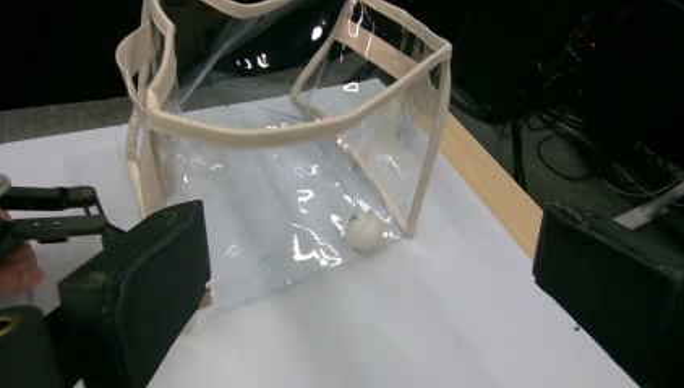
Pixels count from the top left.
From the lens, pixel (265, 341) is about 30.2 cm away.
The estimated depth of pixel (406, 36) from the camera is 34.3 cm.
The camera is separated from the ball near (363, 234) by 35.4 cm.
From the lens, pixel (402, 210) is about 41.1 cm away.
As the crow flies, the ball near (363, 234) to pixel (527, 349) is 19.1 cm.
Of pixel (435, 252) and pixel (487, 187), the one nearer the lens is pixel (435, 252).
